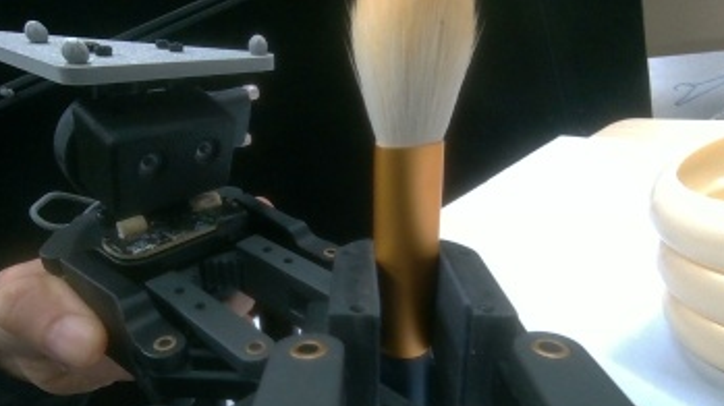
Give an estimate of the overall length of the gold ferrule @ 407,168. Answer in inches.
1.7 inches.
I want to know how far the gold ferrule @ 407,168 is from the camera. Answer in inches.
3.4 inches.
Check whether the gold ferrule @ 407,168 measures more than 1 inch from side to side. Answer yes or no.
No.
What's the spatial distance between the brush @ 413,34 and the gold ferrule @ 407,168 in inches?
0.9 inches.
